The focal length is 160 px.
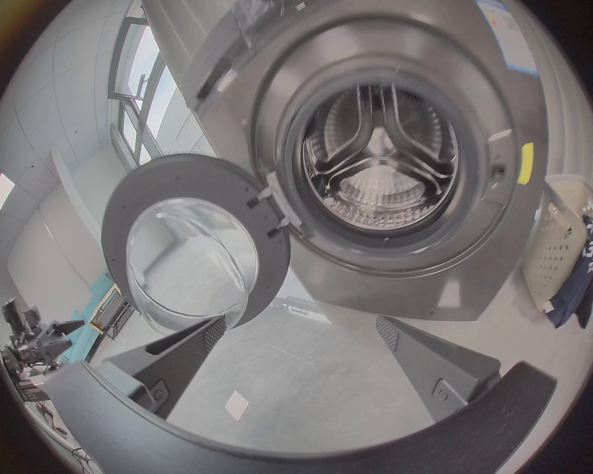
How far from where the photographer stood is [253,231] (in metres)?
0.330

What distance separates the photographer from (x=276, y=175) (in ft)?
1.018

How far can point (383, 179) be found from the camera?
47.6 cm

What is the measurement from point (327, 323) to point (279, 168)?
546 mm

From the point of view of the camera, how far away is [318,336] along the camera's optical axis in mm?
527

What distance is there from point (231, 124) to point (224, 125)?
0.022 meters

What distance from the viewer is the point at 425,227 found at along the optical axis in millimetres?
257

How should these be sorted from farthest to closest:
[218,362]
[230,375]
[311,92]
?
[218,362], [230,375], [311,92]

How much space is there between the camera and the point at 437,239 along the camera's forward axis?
22.3 cm

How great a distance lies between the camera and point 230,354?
1.949 feet

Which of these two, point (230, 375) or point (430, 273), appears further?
point (230, 375)

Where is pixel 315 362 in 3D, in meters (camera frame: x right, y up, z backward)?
(0.062, -0.423, -0.454)

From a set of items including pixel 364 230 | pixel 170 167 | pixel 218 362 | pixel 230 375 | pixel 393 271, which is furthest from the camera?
pixel 218 362

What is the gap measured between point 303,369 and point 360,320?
0.262 meters

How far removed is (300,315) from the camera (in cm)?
63.3

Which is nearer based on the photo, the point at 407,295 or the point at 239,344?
the point at 407,295

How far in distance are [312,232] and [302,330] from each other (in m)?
0.424

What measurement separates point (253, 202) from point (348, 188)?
385 millimetres

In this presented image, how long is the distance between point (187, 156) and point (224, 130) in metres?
0.095

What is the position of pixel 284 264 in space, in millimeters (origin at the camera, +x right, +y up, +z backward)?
(-30, -68, -387)

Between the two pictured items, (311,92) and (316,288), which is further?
(316,288)

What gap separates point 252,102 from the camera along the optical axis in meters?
0.213

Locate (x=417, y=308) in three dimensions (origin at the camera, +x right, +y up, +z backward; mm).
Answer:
(337, -200, -362)
